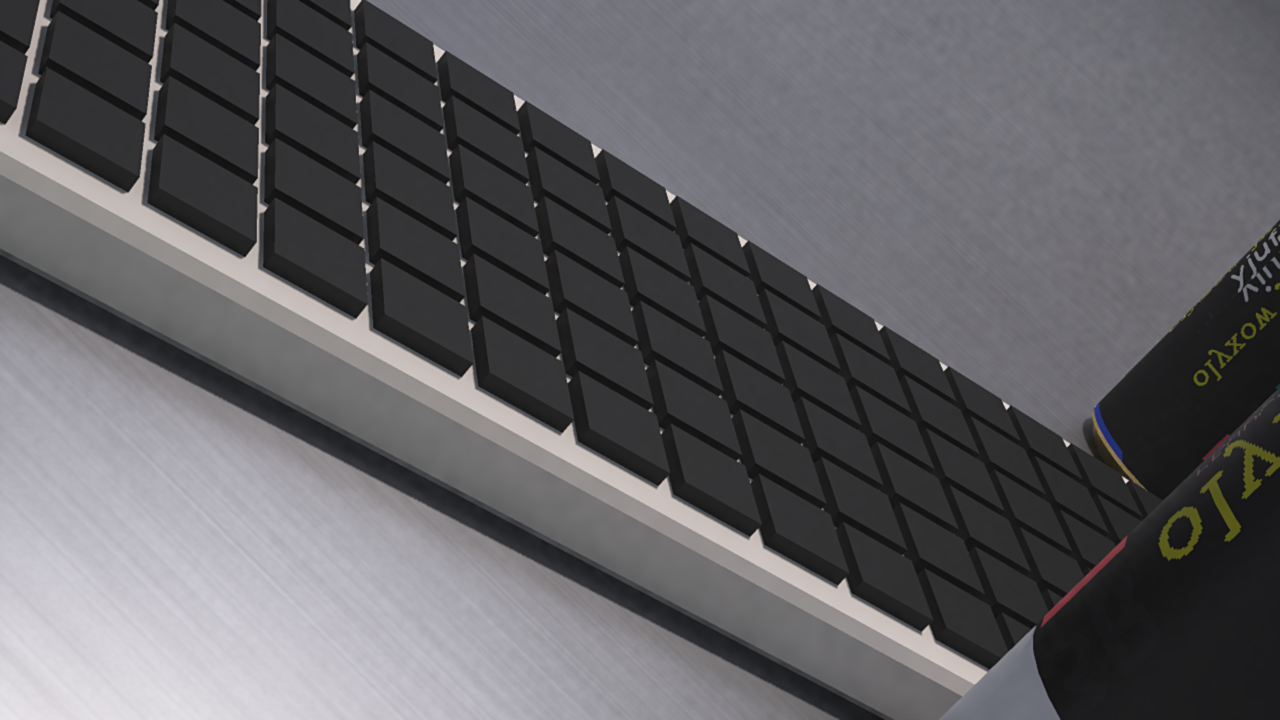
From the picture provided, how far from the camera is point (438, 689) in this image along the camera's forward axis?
297 millimetres

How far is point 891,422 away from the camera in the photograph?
435 mm

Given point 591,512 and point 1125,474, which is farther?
point 1125,474

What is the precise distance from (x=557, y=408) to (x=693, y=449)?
0.031m

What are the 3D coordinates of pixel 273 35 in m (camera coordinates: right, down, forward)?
(-0.063, -0.056, 0.384)

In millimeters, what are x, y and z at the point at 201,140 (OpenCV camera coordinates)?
(-65, -33, 332)

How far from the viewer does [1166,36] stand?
1.244 meters

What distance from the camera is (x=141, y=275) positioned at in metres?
0.309

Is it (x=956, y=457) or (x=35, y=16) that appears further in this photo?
(x=956, y=457)

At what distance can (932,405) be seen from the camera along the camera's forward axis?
18.06 inches

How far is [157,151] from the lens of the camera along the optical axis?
32.4 cm

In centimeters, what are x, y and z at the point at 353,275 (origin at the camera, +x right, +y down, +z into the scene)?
(-4.2, -1.3, 33.2)

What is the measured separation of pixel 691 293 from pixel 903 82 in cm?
34.2

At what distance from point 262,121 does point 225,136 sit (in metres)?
0.021

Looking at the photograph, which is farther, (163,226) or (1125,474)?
(1125,474)

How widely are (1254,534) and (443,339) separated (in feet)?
0.394

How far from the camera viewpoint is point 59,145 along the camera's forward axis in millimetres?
307

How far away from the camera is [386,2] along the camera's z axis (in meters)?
0.479

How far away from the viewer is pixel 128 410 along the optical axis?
299 millimetres

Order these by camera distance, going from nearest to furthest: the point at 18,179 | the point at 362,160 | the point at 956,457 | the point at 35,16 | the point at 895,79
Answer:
the point at 18,179 < the point at 35,16 < the point at 362,160 < the point at 956,457 < the point at 895,79

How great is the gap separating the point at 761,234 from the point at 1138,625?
0.227 m

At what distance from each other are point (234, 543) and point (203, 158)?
0.066m

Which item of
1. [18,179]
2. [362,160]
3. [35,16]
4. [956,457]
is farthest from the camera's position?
[956,457]
